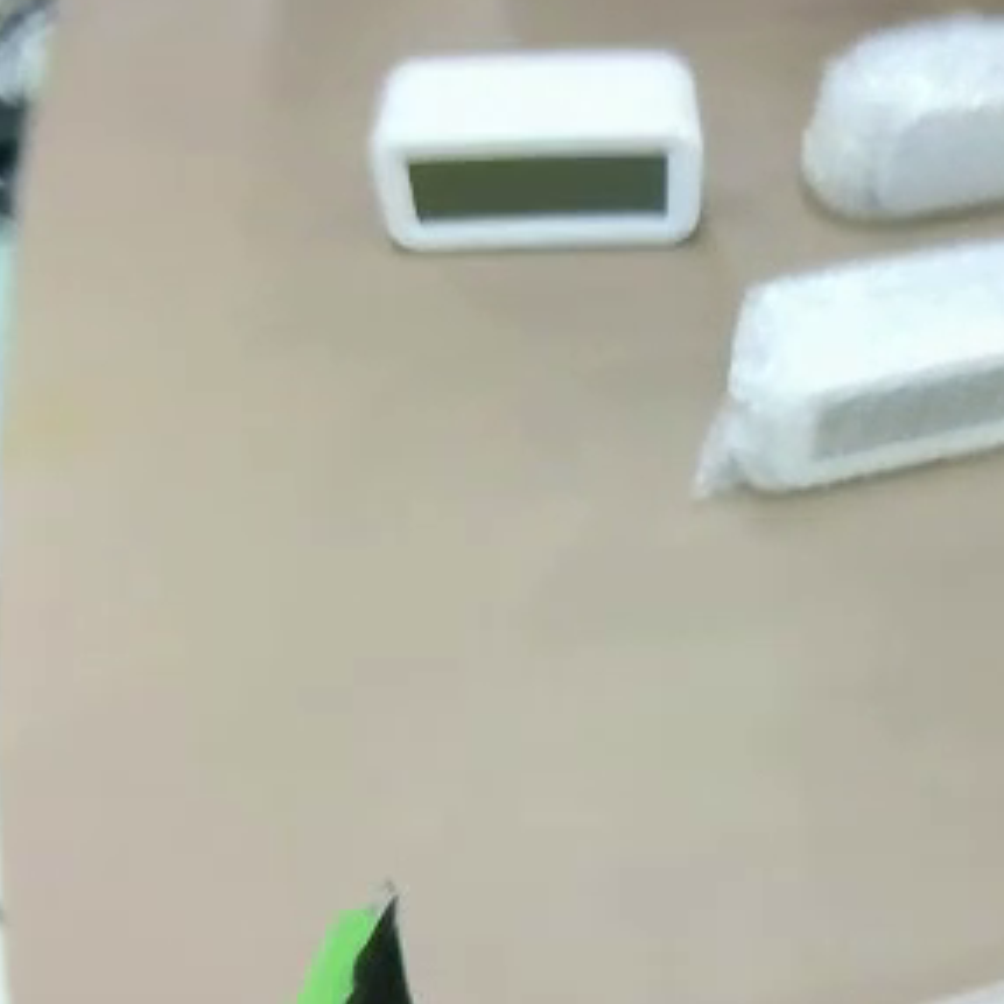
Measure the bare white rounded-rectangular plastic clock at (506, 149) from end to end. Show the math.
Real span ≈ 13.3 cm
Endpoints: (372, 152), (700, 146)
Span in pixels = √((700 − 372)² + (152 − 146)²) = 328 px
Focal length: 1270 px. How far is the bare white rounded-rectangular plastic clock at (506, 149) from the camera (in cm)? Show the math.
Distance = focal length × real span / span in pixels = 1270 × 13.3 / 328 = 51.5 cm
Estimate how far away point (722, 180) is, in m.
0.565
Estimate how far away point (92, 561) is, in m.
0.472
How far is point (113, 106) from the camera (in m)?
0.584
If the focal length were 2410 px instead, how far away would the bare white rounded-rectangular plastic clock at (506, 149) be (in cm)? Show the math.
Distance = focal length × real span / span in pixels = 2410 × 13.3 / 328 = 97.7 cm
